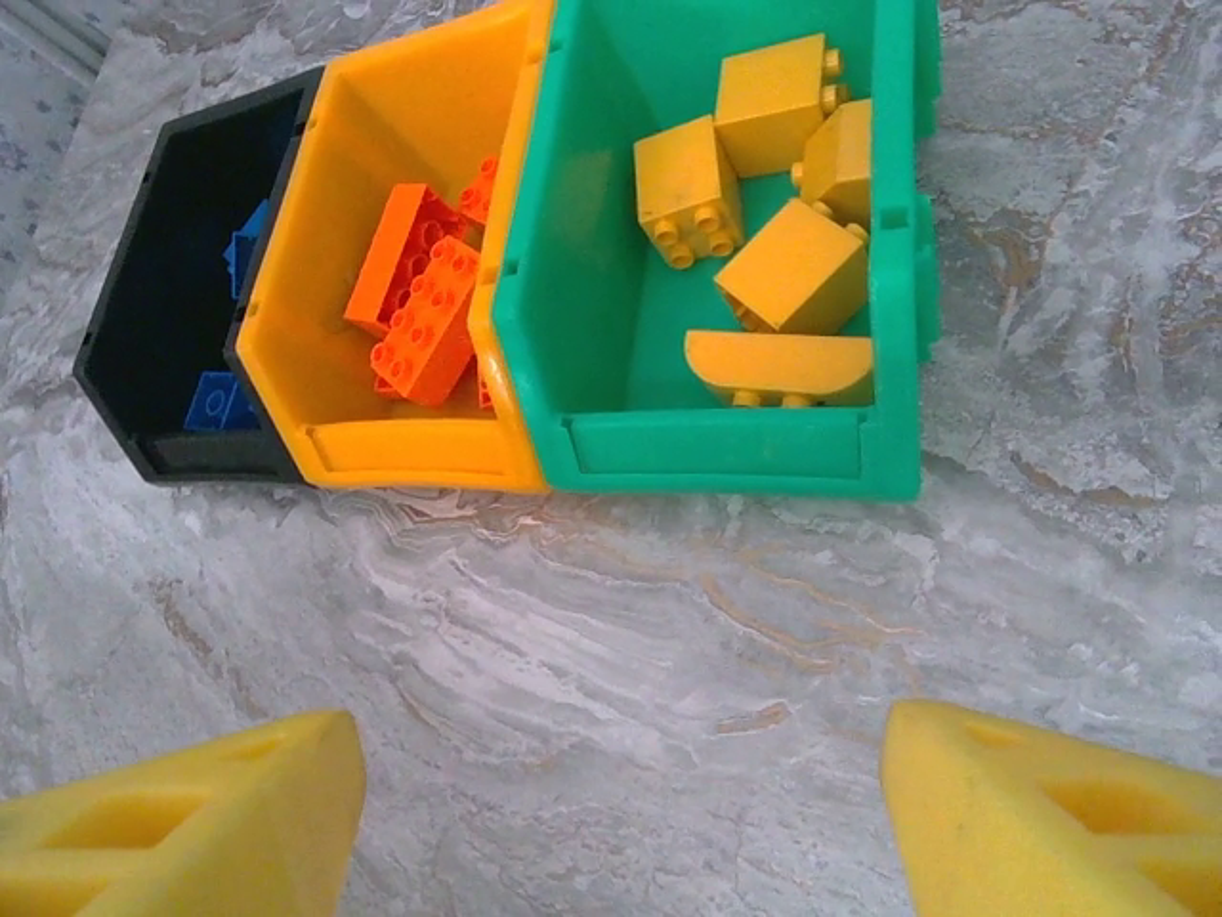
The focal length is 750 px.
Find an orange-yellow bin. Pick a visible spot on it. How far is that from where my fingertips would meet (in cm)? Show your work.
Where the fingertips would meet: pixel (622, 741), depth ≈ 9.3 cm
Orange-yellow bin: pixel (426, 104), depth ≈ 32.5 cm
Forward = object depth - fingertip depth = 32.5 - 9.3 = 23.2 cm
Right of the fingertips ≈ -8.3 cm
Down from the fingertips ≈ -19.1 cm
Straight-line distance = sqrt(forward^2 + right^2 + down^2) = sqrt(23.2^2 + (-8.3)^2 + (-19.1)^2) = 31.2 cm
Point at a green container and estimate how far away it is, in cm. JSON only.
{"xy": [592, 314], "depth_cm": 26.4}
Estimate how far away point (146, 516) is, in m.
0.42
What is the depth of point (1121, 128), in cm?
23.9
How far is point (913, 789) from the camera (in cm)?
8.5
